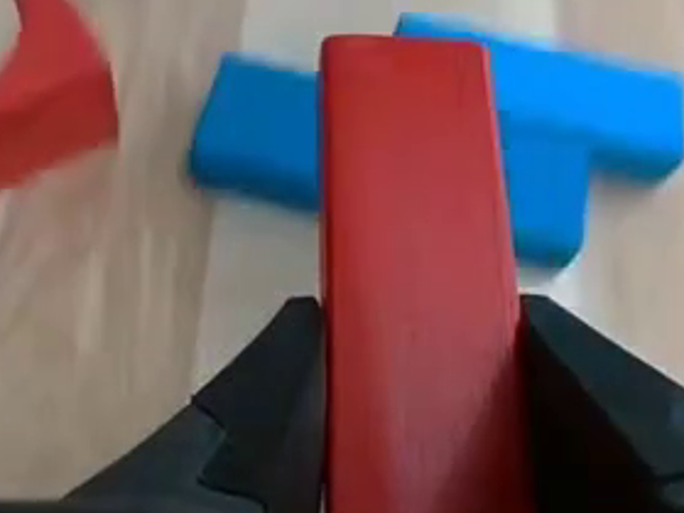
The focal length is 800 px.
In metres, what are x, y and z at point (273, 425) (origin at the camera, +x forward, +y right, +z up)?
(0.072, -0.006, -0.015)

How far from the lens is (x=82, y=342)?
165 mm

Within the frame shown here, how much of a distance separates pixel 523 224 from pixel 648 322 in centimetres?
4.0

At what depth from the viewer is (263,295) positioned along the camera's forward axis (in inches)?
6.92

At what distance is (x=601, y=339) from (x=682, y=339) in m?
0.111

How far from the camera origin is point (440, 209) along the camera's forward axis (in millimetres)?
102

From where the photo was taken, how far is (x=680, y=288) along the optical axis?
0.193m

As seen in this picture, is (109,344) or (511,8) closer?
(109,344)

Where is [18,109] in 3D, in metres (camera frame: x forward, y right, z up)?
(0.157, -0.065, 0.030)

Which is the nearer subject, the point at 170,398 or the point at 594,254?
the point at 170,398

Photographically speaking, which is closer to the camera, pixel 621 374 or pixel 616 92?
pixel 621 374

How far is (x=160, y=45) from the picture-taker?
198mm

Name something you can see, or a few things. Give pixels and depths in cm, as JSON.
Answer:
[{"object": "red bar", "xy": [425, 310], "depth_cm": 9.6}]

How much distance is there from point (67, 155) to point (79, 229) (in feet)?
0.059

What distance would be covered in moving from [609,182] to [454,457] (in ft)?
0.433

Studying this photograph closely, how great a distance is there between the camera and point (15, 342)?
6.42 inches

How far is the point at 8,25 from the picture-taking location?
194mm

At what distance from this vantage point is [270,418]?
0.241 ft
